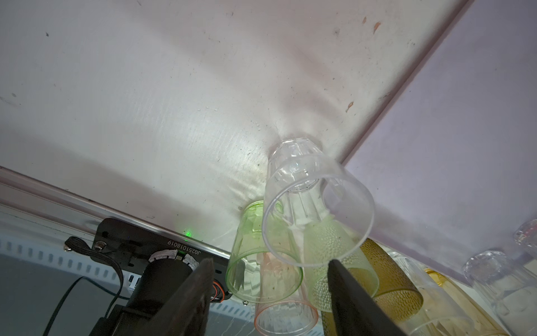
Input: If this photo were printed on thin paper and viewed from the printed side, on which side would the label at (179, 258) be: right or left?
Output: Left
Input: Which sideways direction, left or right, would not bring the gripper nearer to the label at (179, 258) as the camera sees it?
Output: Right
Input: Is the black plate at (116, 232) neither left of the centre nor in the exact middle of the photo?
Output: No
